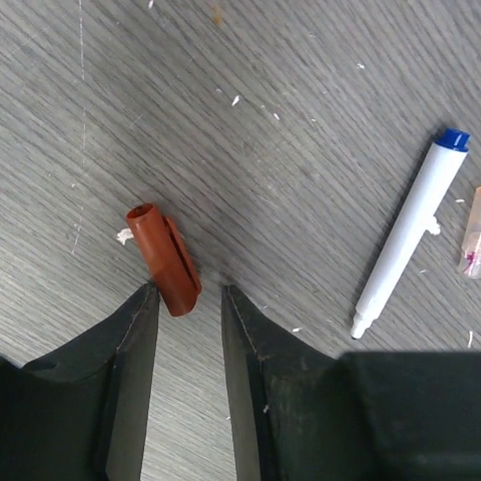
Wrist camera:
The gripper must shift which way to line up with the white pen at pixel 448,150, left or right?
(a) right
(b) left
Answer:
a
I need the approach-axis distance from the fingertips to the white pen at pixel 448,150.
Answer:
1.4 cm
